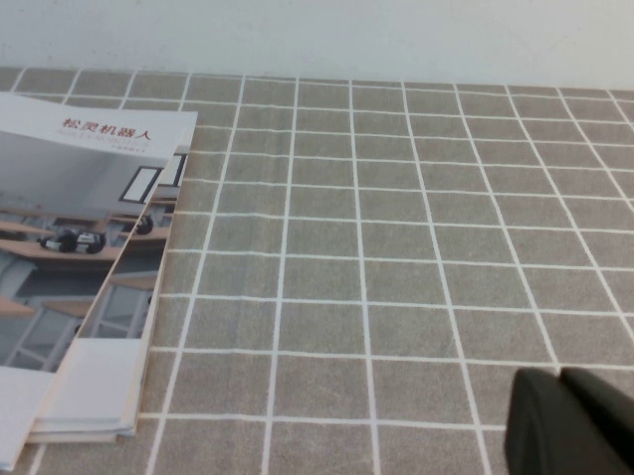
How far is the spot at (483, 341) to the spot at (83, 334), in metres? Around 0.210 m
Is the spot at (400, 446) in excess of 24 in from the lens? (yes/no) No
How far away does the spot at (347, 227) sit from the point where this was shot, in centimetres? Around 39.4 cm
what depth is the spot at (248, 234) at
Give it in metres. Around 0.382 m
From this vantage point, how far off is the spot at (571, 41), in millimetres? Around 543 mm
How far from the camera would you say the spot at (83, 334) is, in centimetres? Around 30.6 cm
